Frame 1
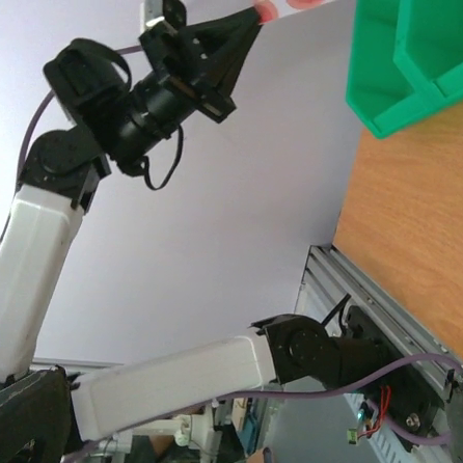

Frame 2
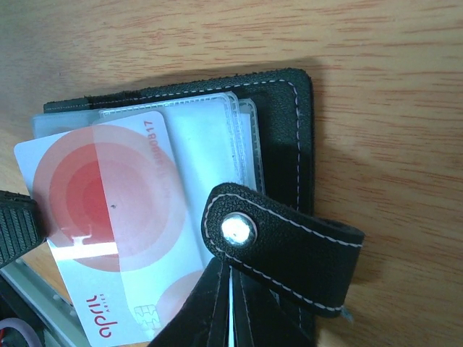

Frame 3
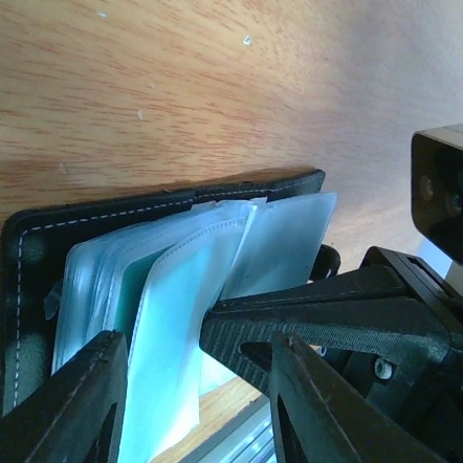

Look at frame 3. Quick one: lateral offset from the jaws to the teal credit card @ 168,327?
0.9 cm to the left
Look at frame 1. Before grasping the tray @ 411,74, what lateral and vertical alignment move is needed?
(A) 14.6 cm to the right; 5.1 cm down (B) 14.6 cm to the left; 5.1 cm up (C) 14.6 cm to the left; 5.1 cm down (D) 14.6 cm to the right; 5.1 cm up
(D)
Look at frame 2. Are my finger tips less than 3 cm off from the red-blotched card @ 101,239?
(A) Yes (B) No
(B)
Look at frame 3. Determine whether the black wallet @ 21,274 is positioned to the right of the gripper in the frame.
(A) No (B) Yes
(A)
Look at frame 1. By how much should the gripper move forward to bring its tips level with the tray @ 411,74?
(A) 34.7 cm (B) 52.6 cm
(A)
